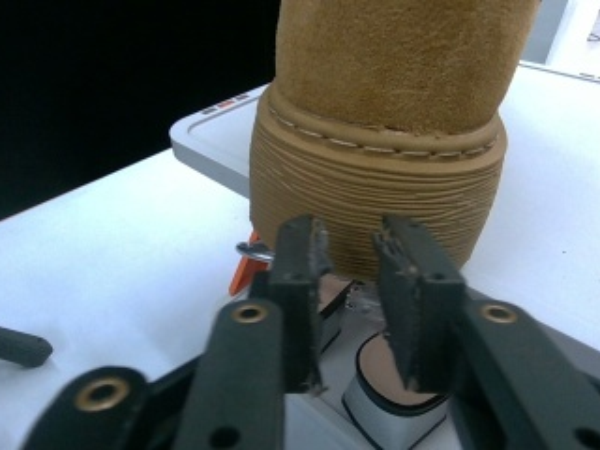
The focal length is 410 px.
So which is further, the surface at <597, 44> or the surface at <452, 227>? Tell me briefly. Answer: The surface at <597, 44>.
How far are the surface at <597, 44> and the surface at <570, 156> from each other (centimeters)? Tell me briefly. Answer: Looks like 303.5 centimeters.
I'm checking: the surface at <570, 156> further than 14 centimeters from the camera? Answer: Yes.
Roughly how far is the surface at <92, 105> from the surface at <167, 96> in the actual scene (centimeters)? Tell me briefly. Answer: Approximately 23.7 centimeters.
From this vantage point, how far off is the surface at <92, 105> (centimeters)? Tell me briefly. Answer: Somewhere near 108.7 centimeters.
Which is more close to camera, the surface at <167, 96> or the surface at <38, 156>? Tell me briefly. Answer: Looks like the surface at <38, 156>.
